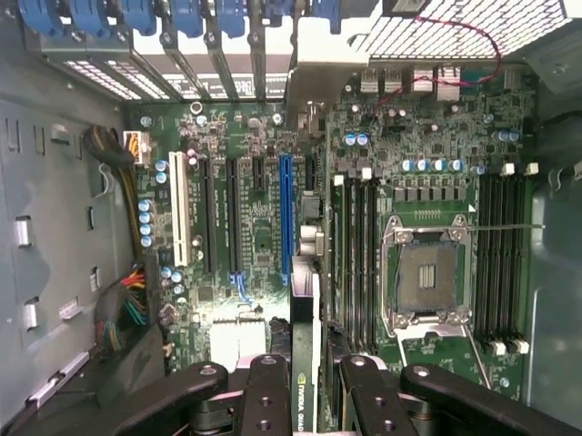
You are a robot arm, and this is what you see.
Please compare the gpu at pixel x=306, y=317 and point x=285, y=144 and say which is nearer to the camera.
[1] the gpu at pixel x=306, y=317 [2] point x=285, y=144
Answer: [1] the gpu at pixel x=306, y=317
I want to know how far the empty processor socket at pixel x=428, y=277 is from the camera.
[1] 2541 mm [2] 297 mm [3] 608 mm [4] 1243 mm
Answer: [2] 297 mm
Let me know whether point x=405, y=109 is farther from the camera than 570 mm.
[1] No [2] Yes
Answer: [1] No
Need depth of point x=424, y=70 from the camera.
[1] 625 mm [2] 252 mm [3] 396 mm [4] 160 mm
Answer: [2] 252 mm
What is the distance between the camera and point x=33, y=150?
[1] 168 mm [2] 98 mm
Answer: [1] 168 mm
Tell me how far into the scene point x=294, y=177 sits, measured from the camera.
[1] 281 mm [2] 131 mm [3] 61 mm [4] 606 mm
Answer: [1] 281 mm
Could you work out the distance between the gpu at pixel x=306, y=317 and the empty processor socket at pixel x=428, y=277?
[1] 354 mm [2] 112 mm [3] 628 mm [4] 199 mm
Answer: [4] 199 mm
